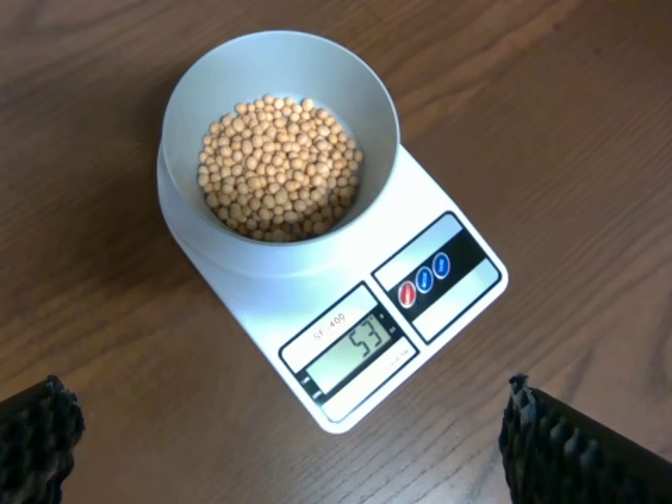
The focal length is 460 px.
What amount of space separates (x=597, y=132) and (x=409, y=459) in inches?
10.56

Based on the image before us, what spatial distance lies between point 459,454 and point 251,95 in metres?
0.250

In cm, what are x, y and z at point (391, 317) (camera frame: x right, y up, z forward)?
(3.3, -3.9, 27.9)

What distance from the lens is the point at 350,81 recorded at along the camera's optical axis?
0.830ft

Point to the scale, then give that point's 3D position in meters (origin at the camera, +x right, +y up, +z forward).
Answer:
(431, 329), at (0.057, -0.047, 0.283)

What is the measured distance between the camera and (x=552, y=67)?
1.177 ft

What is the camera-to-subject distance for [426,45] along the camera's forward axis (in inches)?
13.81

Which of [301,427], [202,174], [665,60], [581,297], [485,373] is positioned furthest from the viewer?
[665,60]

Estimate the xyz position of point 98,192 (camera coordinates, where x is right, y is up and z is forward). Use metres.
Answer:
(-0.159, 0.040, 0.291)

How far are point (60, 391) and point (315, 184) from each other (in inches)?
7.28

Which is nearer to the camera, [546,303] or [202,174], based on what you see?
[202,174]

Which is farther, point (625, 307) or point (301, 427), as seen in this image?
point (625, 307)

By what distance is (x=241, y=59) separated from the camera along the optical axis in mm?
246

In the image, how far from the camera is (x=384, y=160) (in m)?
0.245

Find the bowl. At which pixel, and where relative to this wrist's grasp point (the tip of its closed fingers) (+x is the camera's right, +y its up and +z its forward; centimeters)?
(279,97), offset (-2.5, 12.8, 17.9)

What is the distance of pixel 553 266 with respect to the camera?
12.55 inches

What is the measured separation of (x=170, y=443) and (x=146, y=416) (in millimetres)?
21

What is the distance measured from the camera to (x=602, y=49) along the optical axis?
369 mm

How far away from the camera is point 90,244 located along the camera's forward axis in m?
0.282
